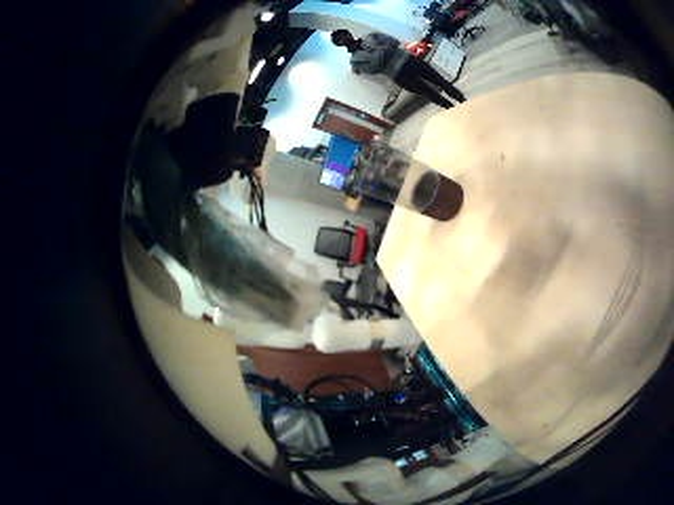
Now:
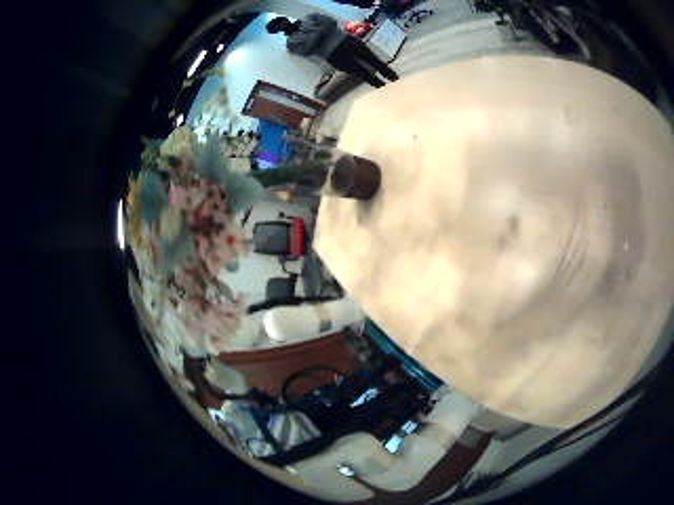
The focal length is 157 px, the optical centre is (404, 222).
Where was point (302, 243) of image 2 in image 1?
[362, 252]
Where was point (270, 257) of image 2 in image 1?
[329, 261]
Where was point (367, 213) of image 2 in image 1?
[444, 235]
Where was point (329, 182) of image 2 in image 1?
[410, 197]
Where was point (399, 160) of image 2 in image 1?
[483, 182]
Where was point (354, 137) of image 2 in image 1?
[431, 155]
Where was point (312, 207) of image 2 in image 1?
[377, 219]
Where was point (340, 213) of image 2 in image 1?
[412, 231]
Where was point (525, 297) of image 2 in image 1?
[602, 343]
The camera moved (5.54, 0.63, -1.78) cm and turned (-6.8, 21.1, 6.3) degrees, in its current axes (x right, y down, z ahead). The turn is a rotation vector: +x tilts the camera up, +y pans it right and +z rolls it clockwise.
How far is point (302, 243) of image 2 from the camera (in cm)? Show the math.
Match in image 1: (362, 252)
Lens distortion: too large to triangulate
Depth by eye: about 166.0 cm
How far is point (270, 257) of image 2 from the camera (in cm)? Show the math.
Match in image 1: (329, 261)
Lens distortion: too large to triangulate
Depth by eye: about 168.1 cm
